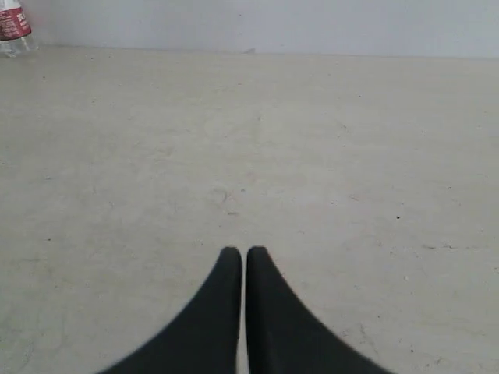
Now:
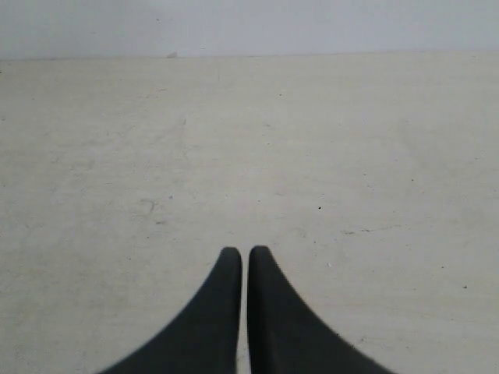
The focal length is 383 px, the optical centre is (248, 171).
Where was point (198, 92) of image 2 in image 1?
[274, 89]
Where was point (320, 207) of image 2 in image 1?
[398, 217]
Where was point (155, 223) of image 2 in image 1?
[227, 213]
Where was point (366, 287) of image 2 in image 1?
[445, 306]
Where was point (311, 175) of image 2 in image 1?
[389, 183]
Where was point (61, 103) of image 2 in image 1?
[145, 91]
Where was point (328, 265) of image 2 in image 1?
[404, 278]
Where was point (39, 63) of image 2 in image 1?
[126, 52]
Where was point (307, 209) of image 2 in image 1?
[383, 217]
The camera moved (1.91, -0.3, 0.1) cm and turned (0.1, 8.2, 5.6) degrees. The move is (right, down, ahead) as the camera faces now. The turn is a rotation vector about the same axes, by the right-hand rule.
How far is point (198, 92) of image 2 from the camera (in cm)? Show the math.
Match in image 1: (274, 89)
Lens distortion: small
With the camera's turn undone = (274, 89) rotated by (-0.1, -8.2, -5.6) degrees = (211, 90)
Parallax in x = 211 - 198 = 13 px
Pixels from centre = 211 - 248 = -37 px
Depth = (focal length * move right - pixels from centre * move ahead) / parallax = (383 * 1.91 - (-37) * 0.1) / 13 = (731.53 - (-3.7)) / 13 = 735.23 / 13 = 56.6 cm
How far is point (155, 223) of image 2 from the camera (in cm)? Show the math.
Match in image 1: (227, 213)
Lens distortion: small
With the camera's turn undone = (227, 213) rotated by (-0.1, -8.2, -5.6) degrees = (176, 219)
Parallax in x = 176 - 155 = 21 px
Pixels from centre = 176 - 248 = -72 px
Depth = (focal length * move right - pixels from centre * move ahead) / parallax = (383 * 1.91 - (-72) * 0.1) / 21 = (731.53 - (-7.2)) / 21 = 738.73 / 21 = 35.2 cm
